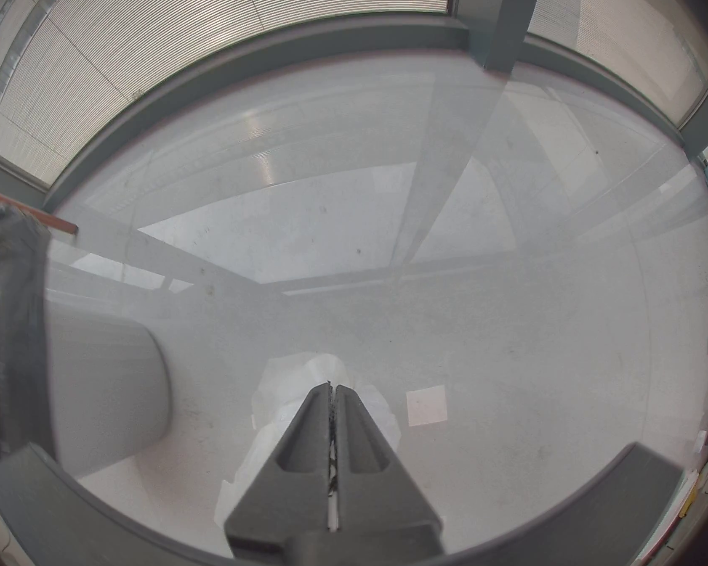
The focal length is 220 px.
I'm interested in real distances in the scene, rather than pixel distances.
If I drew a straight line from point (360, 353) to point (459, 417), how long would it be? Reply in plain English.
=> Taking depth into account, point (360, 353) and point (459, 417) are 125 mm apart.
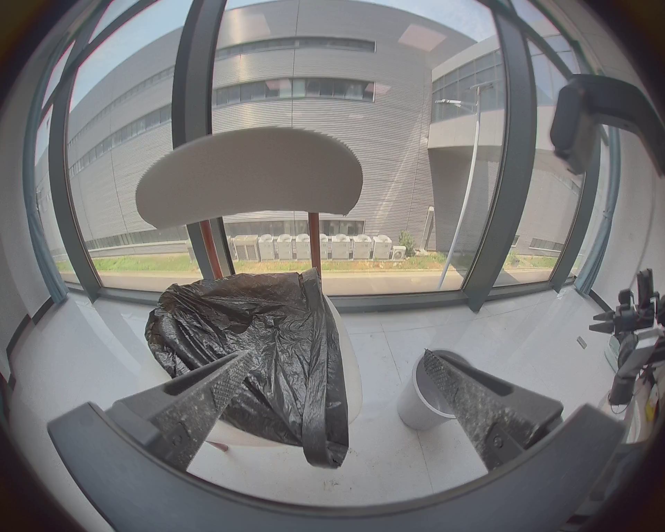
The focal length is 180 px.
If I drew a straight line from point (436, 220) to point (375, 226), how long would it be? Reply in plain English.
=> Taking depth into account, point (436, 220) and point (375, 226) are 333 mm apart.
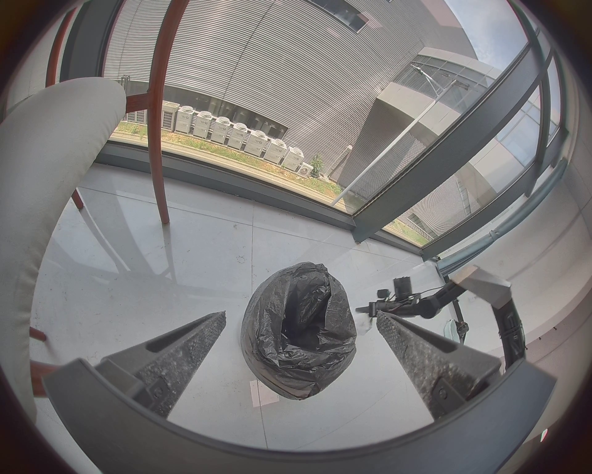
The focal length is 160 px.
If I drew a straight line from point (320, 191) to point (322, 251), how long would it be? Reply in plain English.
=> Taking depth into account, point (320, 191) and point (322, 251) are 327 mm apart.
